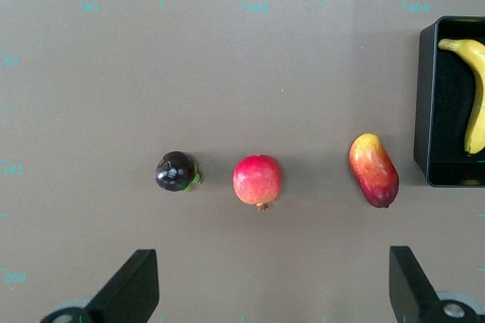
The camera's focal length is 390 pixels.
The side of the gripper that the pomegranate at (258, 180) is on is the left.
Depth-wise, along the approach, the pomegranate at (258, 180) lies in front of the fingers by 42.6 cm.
